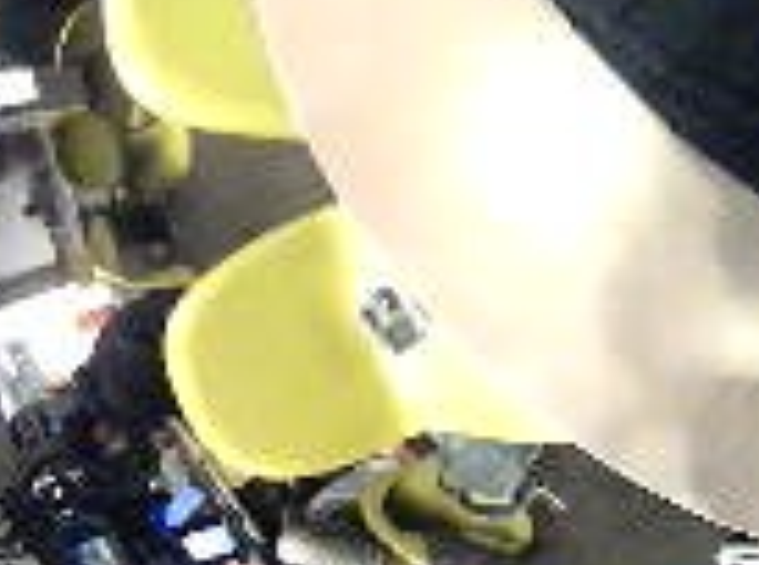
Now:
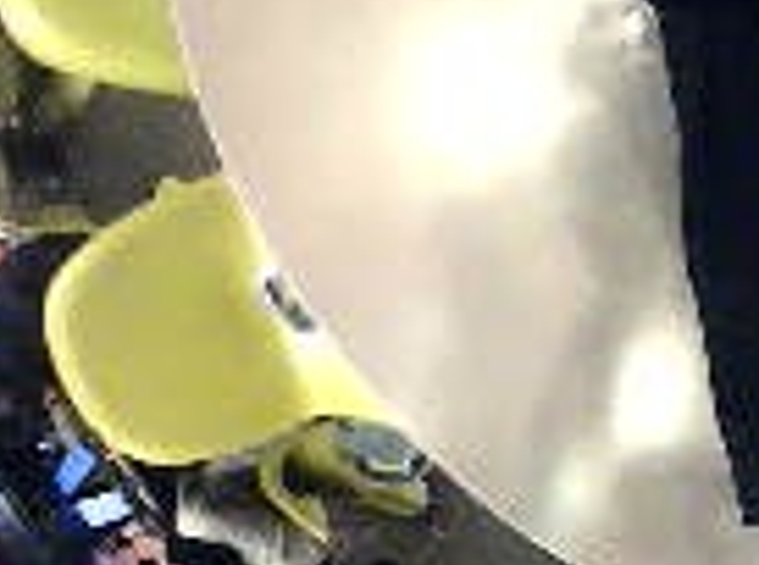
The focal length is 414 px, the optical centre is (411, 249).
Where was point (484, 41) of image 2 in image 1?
[494, 33]
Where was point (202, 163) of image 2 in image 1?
[304, 207]
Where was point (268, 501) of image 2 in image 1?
[370, 533]
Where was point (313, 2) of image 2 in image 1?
[382, 33]
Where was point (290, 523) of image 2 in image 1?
[391, 555]
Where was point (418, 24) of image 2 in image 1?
[451, 33]
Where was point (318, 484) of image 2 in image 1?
[420, 522]
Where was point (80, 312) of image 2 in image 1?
[200, 335]
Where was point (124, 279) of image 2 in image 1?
[239, 305]
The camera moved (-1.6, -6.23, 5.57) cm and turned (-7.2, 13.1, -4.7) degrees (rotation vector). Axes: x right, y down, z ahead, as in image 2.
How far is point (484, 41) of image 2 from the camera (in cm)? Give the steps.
Same point in image 1: (494, 33)
Lens distortion: too large to triangulate
Depth ≈ 12.9 cm
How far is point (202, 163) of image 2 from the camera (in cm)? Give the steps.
Same point in image 1: (304, 207)
Lens distortion: too large to triangulate
Depth ≈ 165.7 cm
